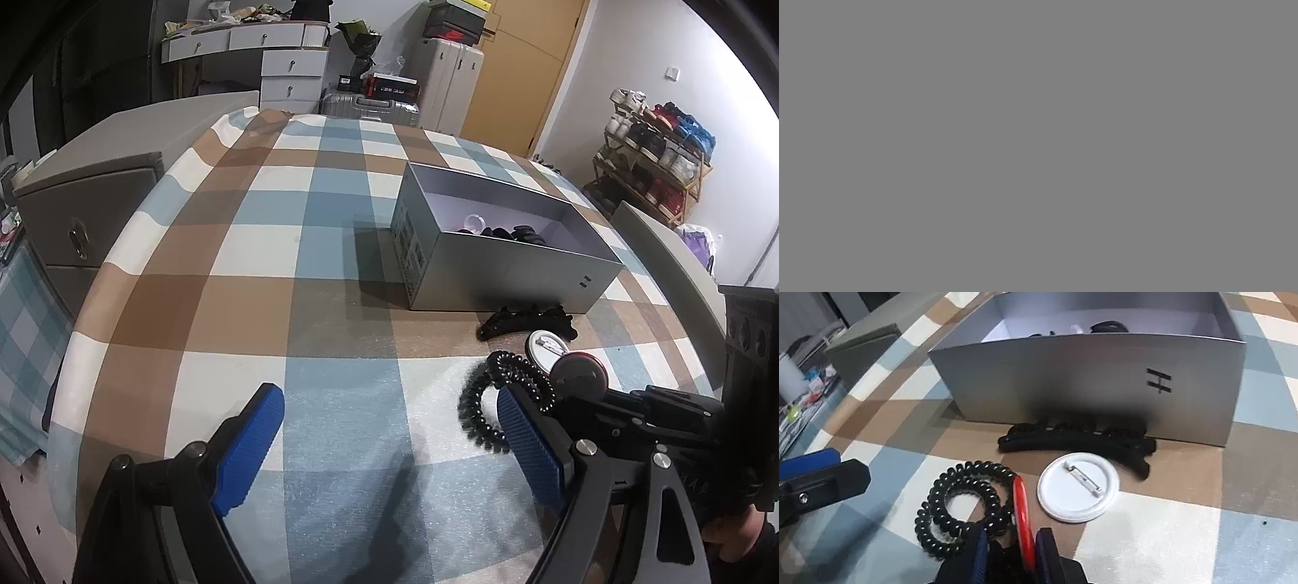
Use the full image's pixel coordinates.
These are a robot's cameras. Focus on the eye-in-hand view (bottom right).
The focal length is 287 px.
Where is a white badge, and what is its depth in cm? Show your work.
Pixel: (1078, 486)
Edges: (1037, 488), (1119, 488)
Apparent size = 1119 - 1037 = 82 px
Real size: about 4.3 cm
Distance from the camera = focal length * real size / apparent size = 287 * 4.3 / 82 = 15.0 cm
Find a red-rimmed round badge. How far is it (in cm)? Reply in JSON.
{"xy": [1021, 525], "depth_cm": 12.7}
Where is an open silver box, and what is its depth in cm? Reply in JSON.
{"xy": [1088, 390], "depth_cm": 14.5}
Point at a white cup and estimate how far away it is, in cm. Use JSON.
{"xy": [781, 371], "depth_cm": 84.9}
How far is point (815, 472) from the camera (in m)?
0.12
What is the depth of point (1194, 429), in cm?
12.9
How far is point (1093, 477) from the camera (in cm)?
14.5
